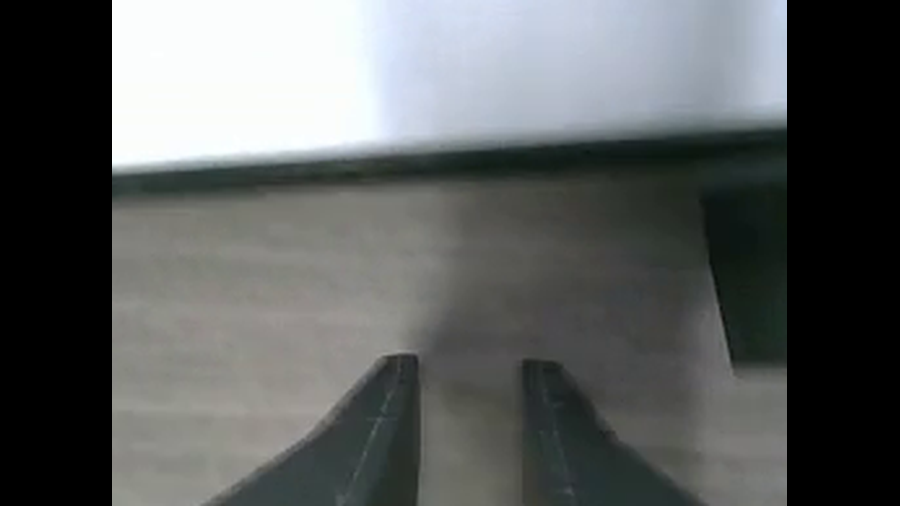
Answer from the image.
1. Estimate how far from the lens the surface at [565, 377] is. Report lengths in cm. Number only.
13.9
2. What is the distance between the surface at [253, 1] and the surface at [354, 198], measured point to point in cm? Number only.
4.3
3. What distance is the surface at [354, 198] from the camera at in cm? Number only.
15.7
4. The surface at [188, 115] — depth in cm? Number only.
13.2
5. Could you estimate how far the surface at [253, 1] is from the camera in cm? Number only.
12.0
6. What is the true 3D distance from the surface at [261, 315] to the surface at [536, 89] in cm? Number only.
6.5
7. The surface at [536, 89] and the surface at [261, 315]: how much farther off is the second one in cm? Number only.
4.0
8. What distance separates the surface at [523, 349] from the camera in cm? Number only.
15.2
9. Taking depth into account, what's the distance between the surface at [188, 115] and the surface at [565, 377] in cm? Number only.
6.1
